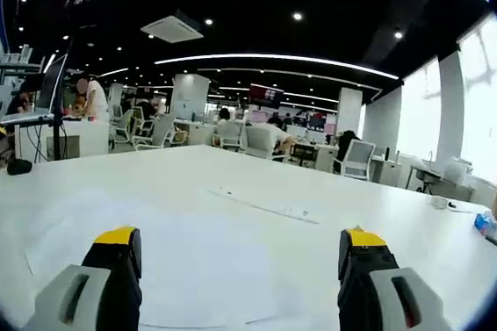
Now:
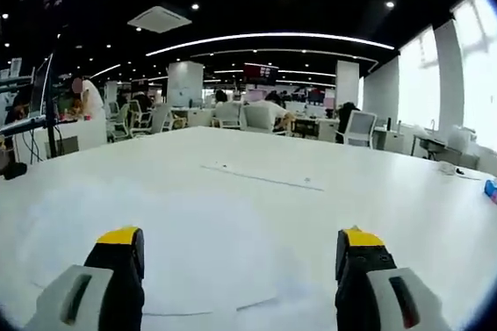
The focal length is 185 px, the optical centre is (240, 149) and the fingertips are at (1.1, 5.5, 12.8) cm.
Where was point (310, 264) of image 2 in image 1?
[307, 290]
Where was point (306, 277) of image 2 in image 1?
[303, 302]
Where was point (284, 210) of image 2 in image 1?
[284, 240]
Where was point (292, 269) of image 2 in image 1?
[291, 294]
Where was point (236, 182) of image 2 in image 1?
[237, 207]
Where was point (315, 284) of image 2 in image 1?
[313, 307]
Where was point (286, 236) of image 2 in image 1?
[286, 265]
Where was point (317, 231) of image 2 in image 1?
[313, 261]
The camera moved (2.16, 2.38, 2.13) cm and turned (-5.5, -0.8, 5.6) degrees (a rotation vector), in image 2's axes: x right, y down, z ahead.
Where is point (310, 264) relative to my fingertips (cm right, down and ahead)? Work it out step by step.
In image 1: (307, 290)
Lens distortion: too large to triangulate
Estimated depth ≈ 16.0 cm
Right of the camera ≈ 7.6 cm
Down from the camera ≈ 12.4 cm
Offset = (right, down, depth) − fingertips = (7.6, 12.4, 16.0) − (1.1, 5.5, 12.8) = (6.5, 6.9, 3.2) cm
Would the fingertips close on that exact spot? no
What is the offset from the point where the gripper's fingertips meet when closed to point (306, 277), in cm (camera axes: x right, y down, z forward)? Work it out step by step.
In image 1: (303, 302)
Lens distortion: too large to triangulate
Estimated depth ≈ 14.2 cm
Right of the camera ≈ 6.5 cm
Down from the camera ≈ 12.7 cm
Offset = (right, down, depth) − fingertips = (6.5, 12.7, 14.2) − (1.1, 5.5, 12.8) = (5.4, 7.2, 1.4) cm
Would the fingertips close on that exact spot? no
